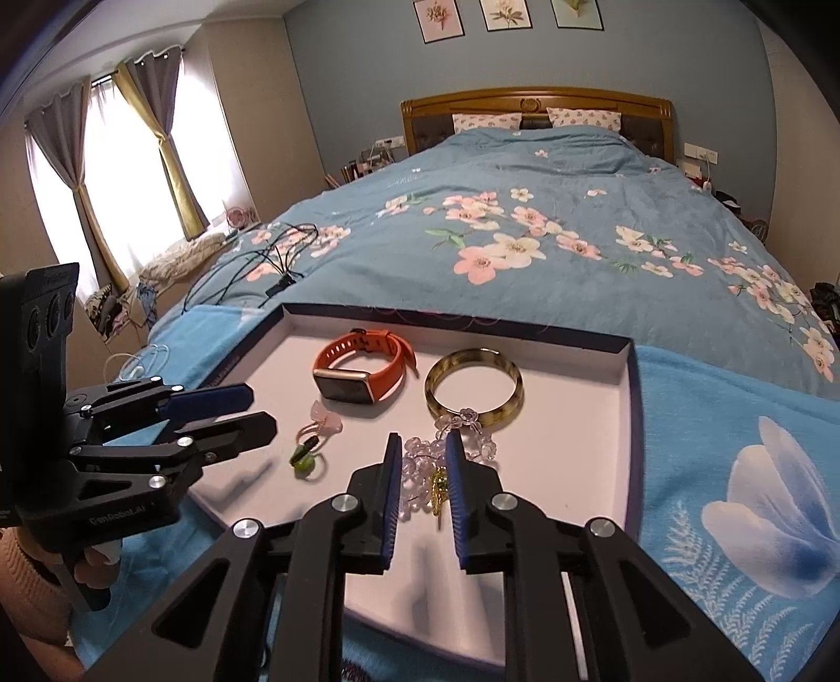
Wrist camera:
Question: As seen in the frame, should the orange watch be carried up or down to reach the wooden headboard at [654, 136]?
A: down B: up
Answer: B

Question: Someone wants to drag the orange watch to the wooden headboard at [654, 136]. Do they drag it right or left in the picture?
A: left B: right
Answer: B

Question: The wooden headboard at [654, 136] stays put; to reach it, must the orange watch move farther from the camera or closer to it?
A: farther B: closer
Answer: A

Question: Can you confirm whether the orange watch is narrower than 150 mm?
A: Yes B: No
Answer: A

